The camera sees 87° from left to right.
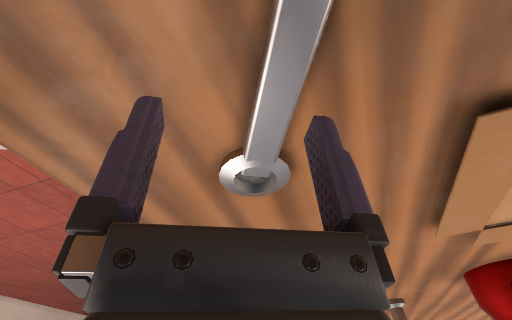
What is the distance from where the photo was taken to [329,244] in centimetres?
7.2

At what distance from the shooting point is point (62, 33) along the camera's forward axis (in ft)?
0.457

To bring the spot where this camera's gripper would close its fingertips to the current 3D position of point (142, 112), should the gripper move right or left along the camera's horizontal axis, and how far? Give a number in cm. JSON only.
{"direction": "left", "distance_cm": 3.7}

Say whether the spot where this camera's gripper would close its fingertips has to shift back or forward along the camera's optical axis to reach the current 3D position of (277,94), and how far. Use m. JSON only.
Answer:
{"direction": "forward", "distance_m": 0.033}

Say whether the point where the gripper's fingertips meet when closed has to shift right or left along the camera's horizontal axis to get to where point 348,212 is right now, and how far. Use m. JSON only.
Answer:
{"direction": "right", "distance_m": 0.040}

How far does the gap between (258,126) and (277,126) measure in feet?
0.042

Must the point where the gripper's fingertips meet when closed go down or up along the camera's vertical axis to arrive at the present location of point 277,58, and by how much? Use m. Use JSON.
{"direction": "up", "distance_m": 0.035}

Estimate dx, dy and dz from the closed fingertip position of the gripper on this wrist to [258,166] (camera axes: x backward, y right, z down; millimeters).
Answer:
(-81, 10, 24)

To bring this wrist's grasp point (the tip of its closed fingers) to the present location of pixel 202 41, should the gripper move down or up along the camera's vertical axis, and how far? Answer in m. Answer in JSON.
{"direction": "up", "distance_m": 0.045}

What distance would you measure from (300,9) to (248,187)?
0.150 m

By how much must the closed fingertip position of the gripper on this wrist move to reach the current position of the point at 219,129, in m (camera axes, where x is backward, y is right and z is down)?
(-0.066, -0.018, -0.003)

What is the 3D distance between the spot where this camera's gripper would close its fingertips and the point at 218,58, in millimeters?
48

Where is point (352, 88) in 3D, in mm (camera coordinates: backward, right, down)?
(-173, 62, -46)

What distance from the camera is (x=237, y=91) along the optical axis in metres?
0.171

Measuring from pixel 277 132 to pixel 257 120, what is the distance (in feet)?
0.059

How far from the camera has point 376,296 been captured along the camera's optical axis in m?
0.065

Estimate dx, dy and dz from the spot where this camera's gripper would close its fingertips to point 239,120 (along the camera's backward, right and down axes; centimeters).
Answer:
(-6.0, -0.3, -0.9)

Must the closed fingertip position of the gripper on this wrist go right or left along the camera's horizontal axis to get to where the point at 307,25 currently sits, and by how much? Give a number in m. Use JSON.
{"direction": "right", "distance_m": 0.033}

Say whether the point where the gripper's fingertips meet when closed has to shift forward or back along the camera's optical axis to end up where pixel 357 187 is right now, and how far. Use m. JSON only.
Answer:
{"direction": "back", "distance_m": 0.028}

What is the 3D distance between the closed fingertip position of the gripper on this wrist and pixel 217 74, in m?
0.048
